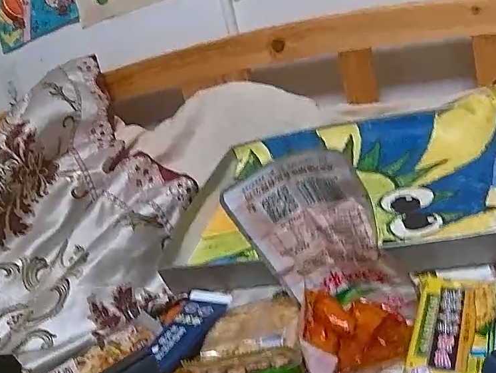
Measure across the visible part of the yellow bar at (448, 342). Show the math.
Physical size ≈ 5.0 cm
Edges: (410, 339), (492, 347)
Apparent size = sqrt((492 - 410)^2 + (347 - 339)^2) = 82 px
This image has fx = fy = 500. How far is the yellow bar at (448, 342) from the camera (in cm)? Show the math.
Distance from the camera = focal length * physical size / apparent size = 500 * 5.0 / 82 = 30.5 cm
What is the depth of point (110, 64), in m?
0.821
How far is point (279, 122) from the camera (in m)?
0.656
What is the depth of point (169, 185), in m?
0.591
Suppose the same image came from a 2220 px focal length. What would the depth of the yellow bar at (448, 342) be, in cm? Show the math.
Distance from the camera = focal length * physical size / apparent size = 2220 * 5.0 / 82 = 135.4 cm
